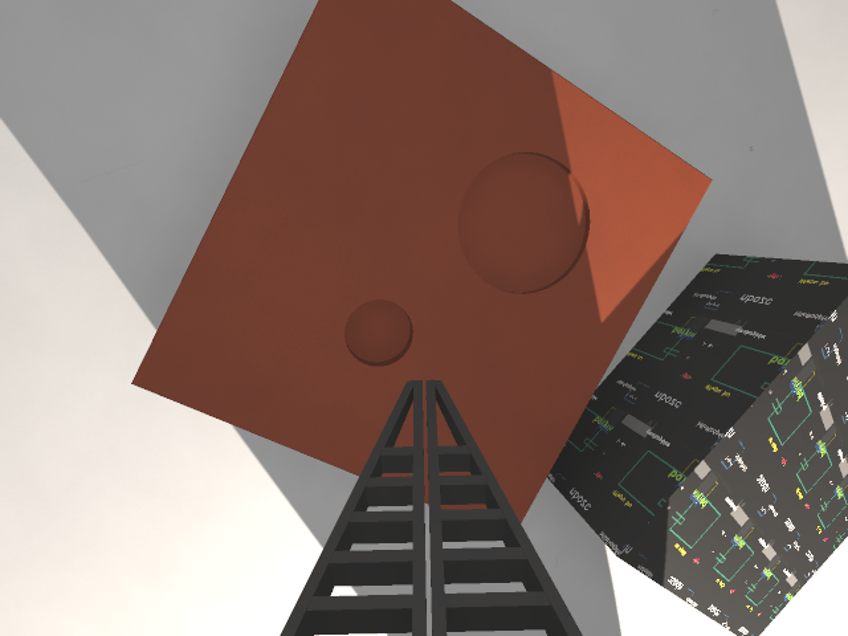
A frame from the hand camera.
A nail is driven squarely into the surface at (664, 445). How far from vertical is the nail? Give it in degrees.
90
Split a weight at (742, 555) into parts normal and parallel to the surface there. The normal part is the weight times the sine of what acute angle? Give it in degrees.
68
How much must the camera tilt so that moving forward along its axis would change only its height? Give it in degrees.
15
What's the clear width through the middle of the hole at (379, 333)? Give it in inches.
1.0
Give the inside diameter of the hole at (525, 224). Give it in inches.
2.1
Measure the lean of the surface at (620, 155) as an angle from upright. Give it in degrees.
90
